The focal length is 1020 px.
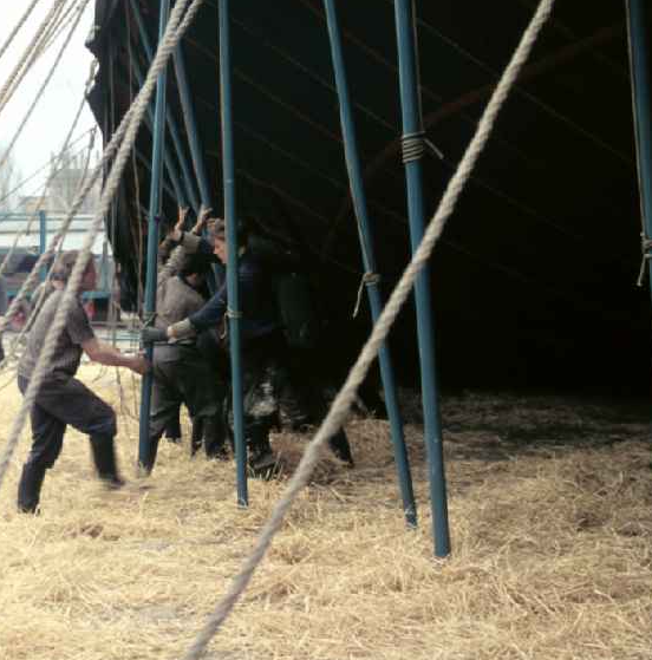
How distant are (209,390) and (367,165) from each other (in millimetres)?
2448

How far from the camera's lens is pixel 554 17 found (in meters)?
5.95

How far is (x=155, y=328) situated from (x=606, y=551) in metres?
3.07

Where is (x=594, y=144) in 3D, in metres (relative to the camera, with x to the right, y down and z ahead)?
(1.78, -1.23, 6.91)

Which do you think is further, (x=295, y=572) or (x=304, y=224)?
(x=304, y=224)

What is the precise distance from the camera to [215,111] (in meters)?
8.18

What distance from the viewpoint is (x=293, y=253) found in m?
6.39

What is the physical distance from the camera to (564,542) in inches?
177

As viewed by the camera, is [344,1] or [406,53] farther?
[344,1]

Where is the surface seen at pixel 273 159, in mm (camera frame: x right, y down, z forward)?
(-436, -1405, 8457)

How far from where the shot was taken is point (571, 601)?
3.73 m

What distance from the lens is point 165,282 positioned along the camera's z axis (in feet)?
22.4

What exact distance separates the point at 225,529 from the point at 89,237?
2766mm

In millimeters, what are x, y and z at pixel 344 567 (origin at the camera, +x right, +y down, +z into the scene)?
(74, 972, 4196)

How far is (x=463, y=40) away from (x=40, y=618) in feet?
14.3

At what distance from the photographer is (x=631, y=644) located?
3321 millimetres

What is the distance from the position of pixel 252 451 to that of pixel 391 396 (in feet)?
5.40

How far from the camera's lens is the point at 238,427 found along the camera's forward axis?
5.46 meters

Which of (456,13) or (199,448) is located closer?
(456,13)

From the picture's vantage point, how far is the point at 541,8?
96.3 inches

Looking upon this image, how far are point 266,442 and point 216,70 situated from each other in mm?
3046

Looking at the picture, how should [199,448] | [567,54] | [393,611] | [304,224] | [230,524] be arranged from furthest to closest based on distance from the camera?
[304,224]
[199,448]
[567,54]
[230,524]
[393,611]

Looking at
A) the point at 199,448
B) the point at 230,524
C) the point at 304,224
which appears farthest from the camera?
the point at 304,224
